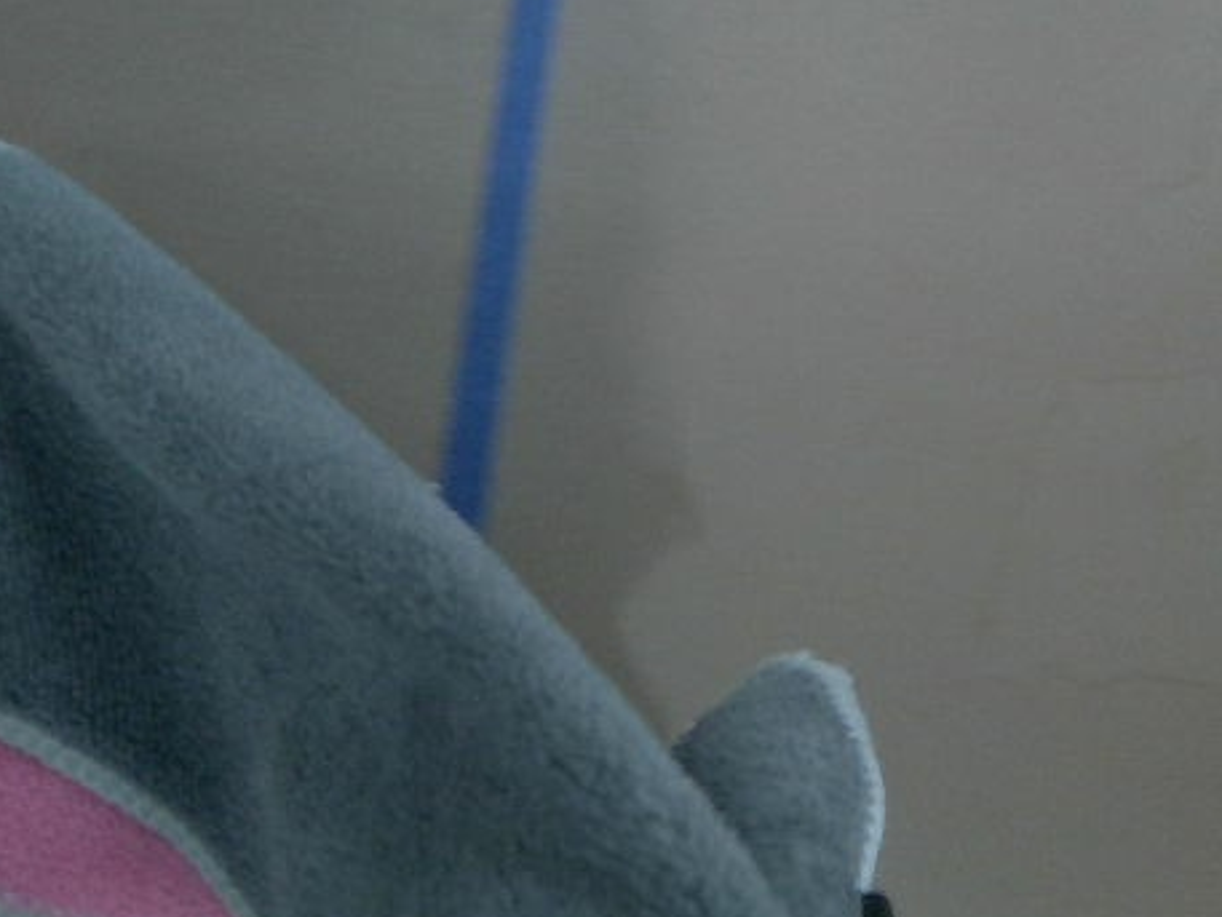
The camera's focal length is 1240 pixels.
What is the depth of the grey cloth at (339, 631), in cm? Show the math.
Physical span ≈ 7.5 cm
Edge pixels: (194, 858), (432, 487)
Span in pixels = √((432 - 194)² + (858 - 487)²) = 441 px
Distance from the camera = focal length × physical span / span in pixels = 1240 × 7.5 / 441 = 21.1 cm
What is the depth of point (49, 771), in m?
0.209
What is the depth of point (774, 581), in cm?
26.6
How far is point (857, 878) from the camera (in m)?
0.174
